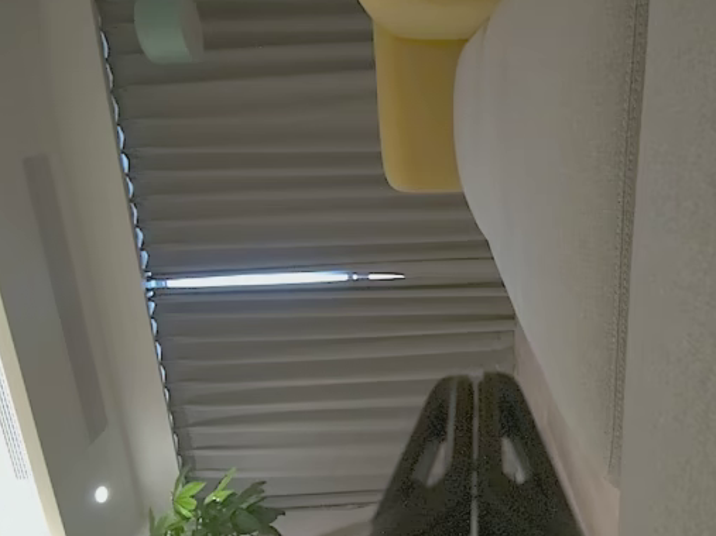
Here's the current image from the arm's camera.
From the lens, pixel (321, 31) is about 3.64 meters away.
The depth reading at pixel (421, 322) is 3.94 meters.
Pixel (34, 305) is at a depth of 3.52 meters.
